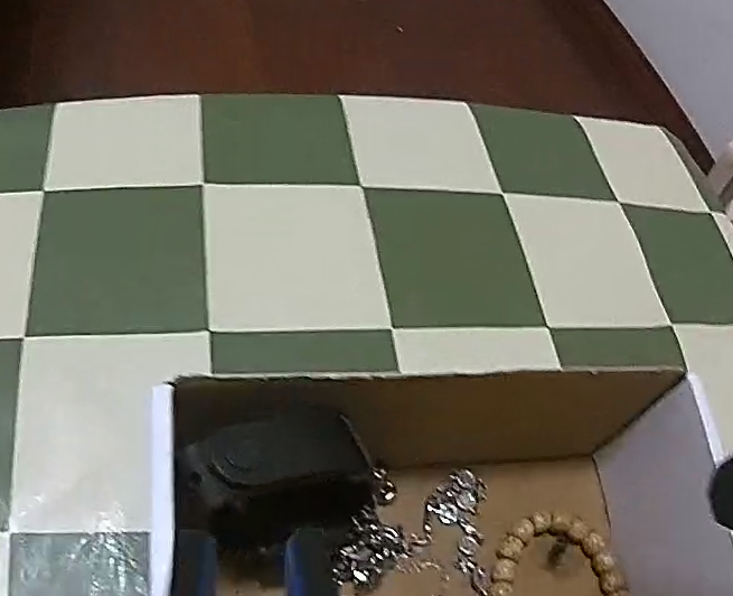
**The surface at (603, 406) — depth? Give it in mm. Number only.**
228

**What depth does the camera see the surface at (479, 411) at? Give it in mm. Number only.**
214

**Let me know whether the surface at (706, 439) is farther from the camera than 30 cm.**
No.

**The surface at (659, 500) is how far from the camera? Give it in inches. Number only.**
8.9

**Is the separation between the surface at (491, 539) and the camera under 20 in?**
Yes.

